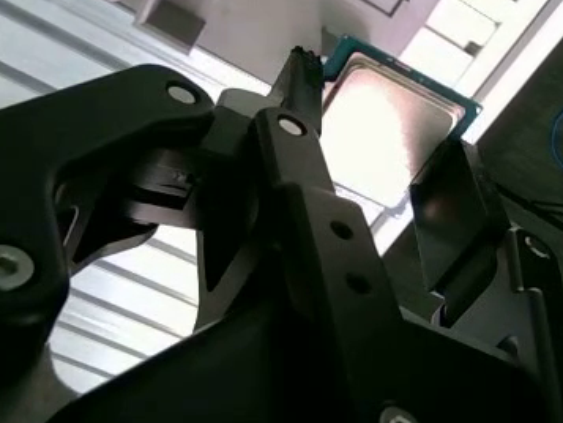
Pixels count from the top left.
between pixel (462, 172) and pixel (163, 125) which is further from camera Pixel (462, 172).
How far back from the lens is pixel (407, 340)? 0.078 meters.
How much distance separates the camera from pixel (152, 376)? 0.069 meters.
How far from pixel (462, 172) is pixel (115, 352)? 0.460 meters.
